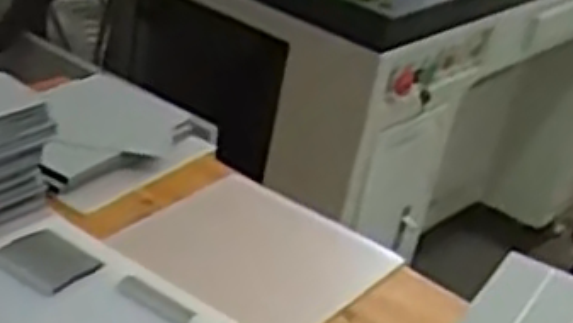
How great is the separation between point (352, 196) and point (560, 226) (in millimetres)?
1254

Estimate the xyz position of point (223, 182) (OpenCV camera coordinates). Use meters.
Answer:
(-0.048, 0.016, 0.783)

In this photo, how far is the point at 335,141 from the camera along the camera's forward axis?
152.1 centimetres

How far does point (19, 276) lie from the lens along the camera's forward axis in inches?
23.20

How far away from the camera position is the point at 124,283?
1.993 ft

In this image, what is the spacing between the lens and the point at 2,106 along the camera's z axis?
0.654m

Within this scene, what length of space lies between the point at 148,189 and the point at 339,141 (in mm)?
768

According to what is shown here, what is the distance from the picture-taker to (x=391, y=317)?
0.681 metres

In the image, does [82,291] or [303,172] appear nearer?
[82,291]

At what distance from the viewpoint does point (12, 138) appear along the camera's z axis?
662 mm

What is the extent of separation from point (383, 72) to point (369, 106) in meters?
0.055

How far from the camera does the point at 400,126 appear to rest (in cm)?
154.0

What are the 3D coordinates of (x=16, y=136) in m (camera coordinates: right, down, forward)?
(-0.179, -0.017, 0.665)

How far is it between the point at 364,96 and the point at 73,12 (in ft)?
5.155

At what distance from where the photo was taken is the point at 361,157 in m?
1.511

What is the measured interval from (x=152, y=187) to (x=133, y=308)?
191mm

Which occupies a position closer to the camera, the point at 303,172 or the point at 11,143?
the point at 11,143

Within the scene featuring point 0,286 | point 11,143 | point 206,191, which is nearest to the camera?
point 0,286

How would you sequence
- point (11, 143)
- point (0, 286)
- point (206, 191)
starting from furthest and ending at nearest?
1. point (206, 191)
2. point (11, 143)
3. point (0, 286)

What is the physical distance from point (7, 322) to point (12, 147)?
153 millimetres

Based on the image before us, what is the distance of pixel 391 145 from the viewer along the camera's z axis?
1.547m

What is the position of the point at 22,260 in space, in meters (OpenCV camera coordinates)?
(-0.160, 0.060, 0.606)

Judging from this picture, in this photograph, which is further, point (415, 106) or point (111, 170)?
point (415, 106)
